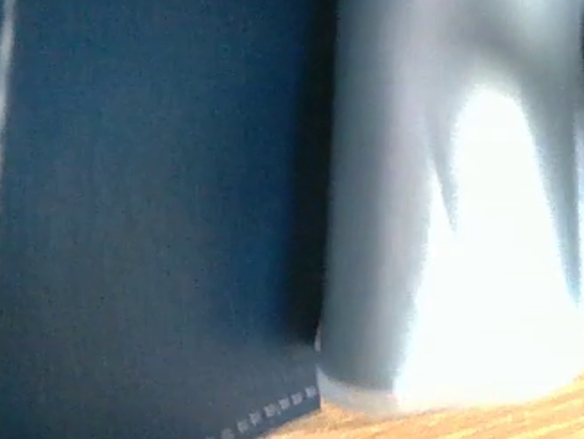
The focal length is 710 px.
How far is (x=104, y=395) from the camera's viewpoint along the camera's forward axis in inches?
3.35

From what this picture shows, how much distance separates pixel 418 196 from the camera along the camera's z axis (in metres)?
0.076

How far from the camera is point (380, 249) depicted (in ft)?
0.252

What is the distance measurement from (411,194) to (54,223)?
40 millimetres

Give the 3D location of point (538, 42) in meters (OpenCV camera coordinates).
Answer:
(0.027, -0.020, 0.081)

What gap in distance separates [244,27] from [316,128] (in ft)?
0.054

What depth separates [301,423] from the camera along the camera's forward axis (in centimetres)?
10.2

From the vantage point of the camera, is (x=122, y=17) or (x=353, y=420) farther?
(x=353, y=420)

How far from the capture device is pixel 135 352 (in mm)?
87

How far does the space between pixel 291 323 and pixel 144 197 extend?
0.092 feet

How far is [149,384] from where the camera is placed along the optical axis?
8.8 cm

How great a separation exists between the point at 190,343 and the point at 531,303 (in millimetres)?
43

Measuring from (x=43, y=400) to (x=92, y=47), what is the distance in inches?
1.63

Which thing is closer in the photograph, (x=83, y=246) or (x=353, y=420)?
(x=83, y=246)

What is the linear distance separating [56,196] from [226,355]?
0.101 feet

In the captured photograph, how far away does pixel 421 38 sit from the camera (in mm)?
77

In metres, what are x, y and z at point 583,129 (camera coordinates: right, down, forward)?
(0.034, -0.010, 0.084)

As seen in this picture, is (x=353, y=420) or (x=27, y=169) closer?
(x=27, y=169)

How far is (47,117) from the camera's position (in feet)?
0.258

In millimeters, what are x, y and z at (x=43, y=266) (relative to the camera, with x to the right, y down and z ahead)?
(-29, 5, 80)

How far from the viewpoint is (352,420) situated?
4.23 inches
